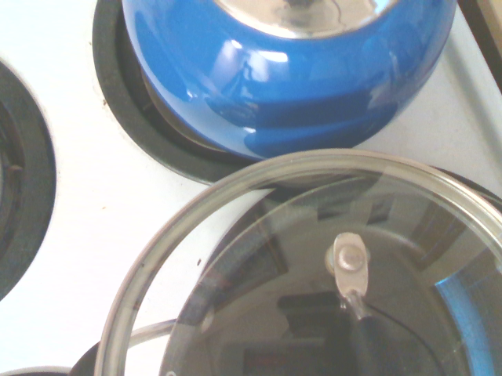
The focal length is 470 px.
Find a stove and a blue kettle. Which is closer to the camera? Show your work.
Stove: pixel (119, 189), depth ≈ 28.7 cm
Blue kettle: pixel (267, 78), depth ≈ 19.1 cm
Compare the depths: 19.1 < 28.7
Answer: blue kettle
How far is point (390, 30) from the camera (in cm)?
18.9
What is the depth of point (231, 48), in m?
0.185
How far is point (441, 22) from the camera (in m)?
0.205
